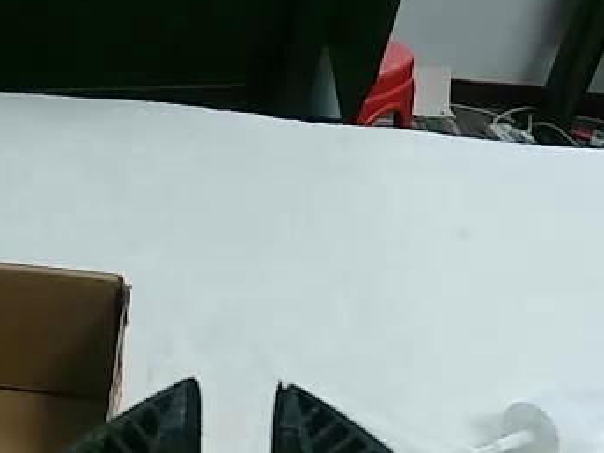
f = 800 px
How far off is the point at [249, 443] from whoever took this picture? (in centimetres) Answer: 29.8
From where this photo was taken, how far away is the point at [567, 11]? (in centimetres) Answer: 182.0
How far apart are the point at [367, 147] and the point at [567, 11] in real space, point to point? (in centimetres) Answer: 148.5
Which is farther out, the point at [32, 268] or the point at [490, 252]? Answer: point at [490, 252]
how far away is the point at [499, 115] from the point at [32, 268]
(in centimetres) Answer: 175.5
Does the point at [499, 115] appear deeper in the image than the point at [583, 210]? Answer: Yes
